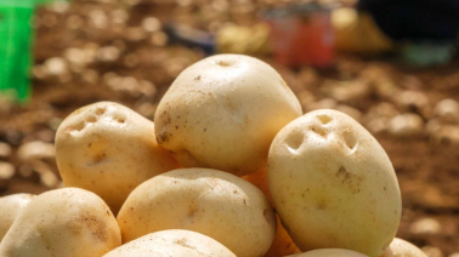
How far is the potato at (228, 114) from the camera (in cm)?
160.7
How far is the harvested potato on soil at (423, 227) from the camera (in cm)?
342.4
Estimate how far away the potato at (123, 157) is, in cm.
164.8
